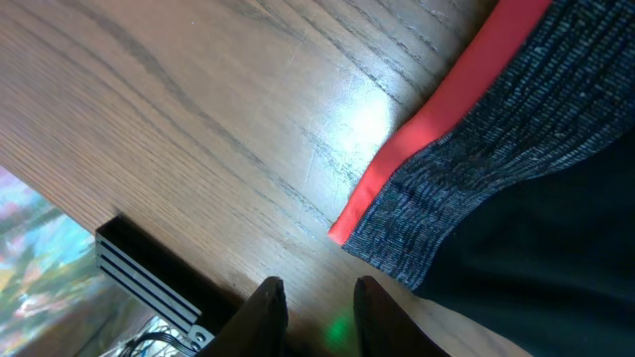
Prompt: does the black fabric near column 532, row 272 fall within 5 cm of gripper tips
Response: No.

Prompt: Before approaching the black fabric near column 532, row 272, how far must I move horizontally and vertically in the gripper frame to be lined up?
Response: Right by 8.8 cm and down by 2.0 cm.

